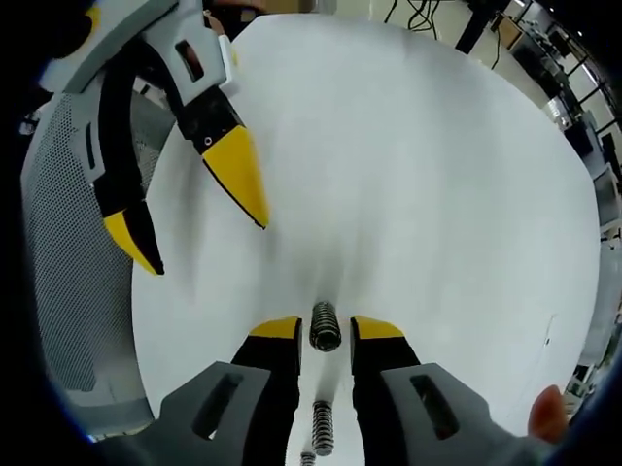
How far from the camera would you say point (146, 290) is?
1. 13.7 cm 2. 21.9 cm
1
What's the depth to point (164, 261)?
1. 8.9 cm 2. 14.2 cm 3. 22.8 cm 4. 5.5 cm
2
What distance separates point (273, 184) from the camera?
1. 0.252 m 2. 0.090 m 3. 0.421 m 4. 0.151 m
4
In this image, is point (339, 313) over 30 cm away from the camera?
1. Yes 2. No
2
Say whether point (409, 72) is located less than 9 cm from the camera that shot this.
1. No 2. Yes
1
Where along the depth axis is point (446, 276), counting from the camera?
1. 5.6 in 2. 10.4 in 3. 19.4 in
1
